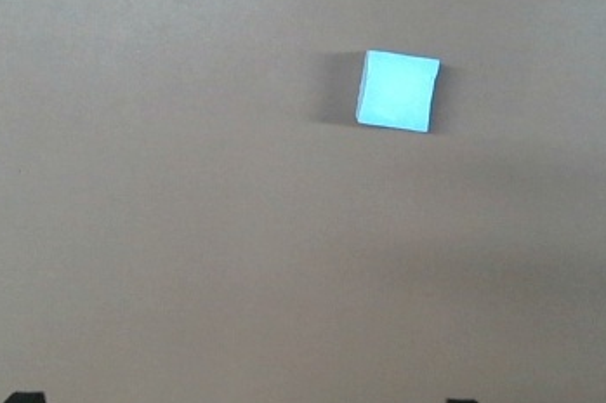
**would the light blue block at x=396, y=84 be more than 3.8 inches across
A. Yes
B. No**
B. No

**distance from camera to the light blue block at x=396, y=84?
A. 46 inches
B. 23 inches
C. 194 inches
D. 95 inches**
B. 23 inches

